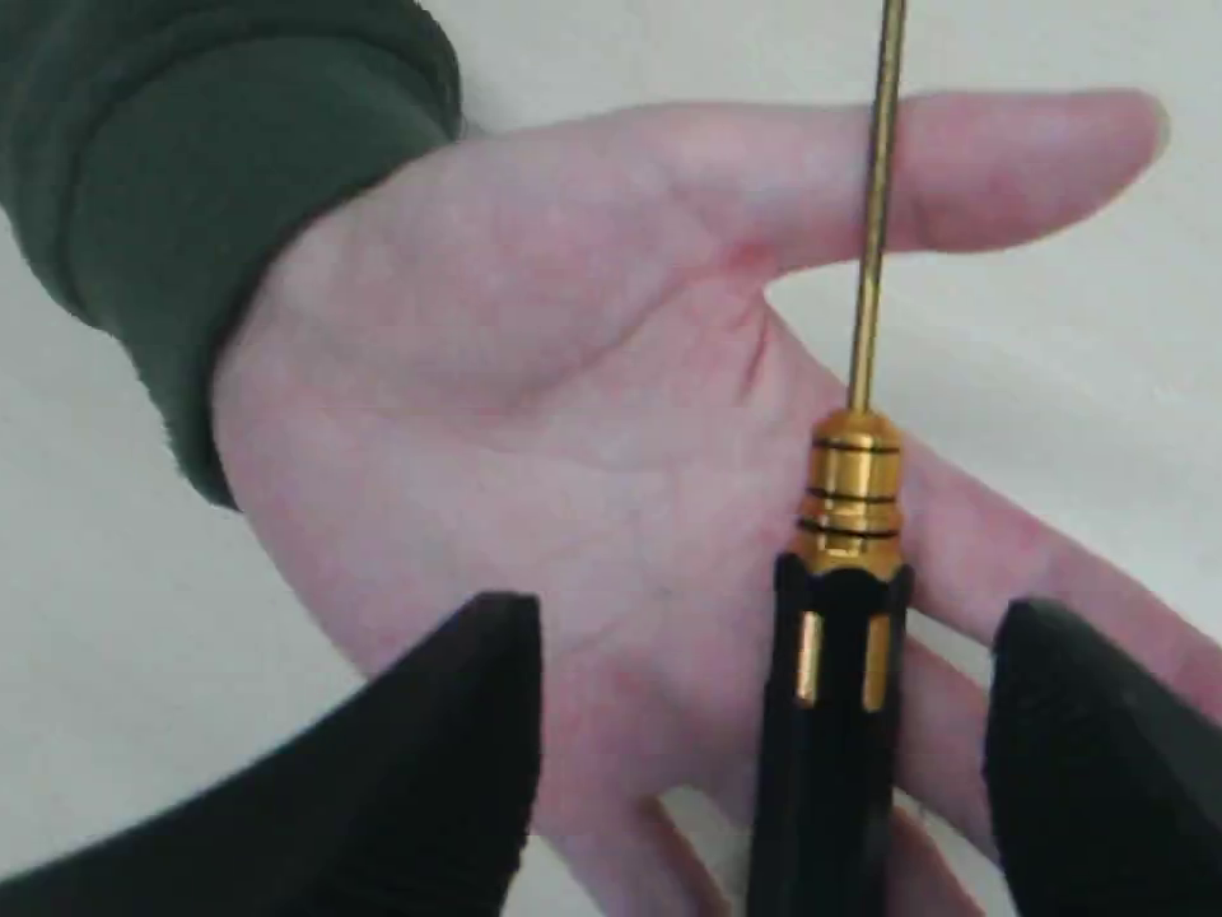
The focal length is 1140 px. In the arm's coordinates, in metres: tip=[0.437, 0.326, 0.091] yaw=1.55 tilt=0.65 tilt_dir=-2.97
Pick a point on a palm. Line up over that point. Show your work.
Palm: pixel (564, 382)
Where the gripper would land: (781, 686)
Gap right in the image ≈ -0.028 m
Gap up in the image ≈ 0.036 m
Image right, in the arm's axes = (cos(yaw), sin(yaw)) = (cos(1.55), sin(1.55)) = (0.021, 1.000)
Image up, in the arm's axes = (-sin(yaw), cos(yaw)) = (-1.000, 0.021)
Move = gap right × image right + gap up × image up = -0.028 × (0.021, 1.000) + 0.036 × (-1.000, 0.021) = (-0.037, -0.027) m
New position = tip + move = (0.437, 0.326) + (-0.037, -0.027) = (0.400, 0.299) m
Length of the move = √((-0.037)² + (-0.027)²) = 0.046 m
Lined up before moving (within 0.02 m)? 0.046 ≥ 0.02, so no
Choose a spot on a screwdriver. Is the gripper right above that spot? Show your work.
Screwdriver: pixel (838, 715)
Where the gripper would land: (781, 686)
Gap right in the image ≈ 0.007 m
Gap up in the image ≈ -0.004 m
Image right, in the arm's axes = (cos(yaw), sin(yaw)) = (cos(1.55), sin(1.55)) = (0.021, 1.000)
Image up, in the arm's axes = (-sin(yaw), cos(yaw)) = (-1.000, 0.021)
Move = gap right × image right + gap up × image up = 0.007 × (0.021, 1.000) + (-0.004) × (-1.000, 0.021) = (0.004, 0.007) m
New position = tip + move = (0.437, 0.326) + (0.004, 0.007) = (0.441, 0.333) m
Length of the move = √(0.004² + 0.007²) = 0.008 m
Lined up (within 0.02 m)? 0.008 < 0.02, so yes
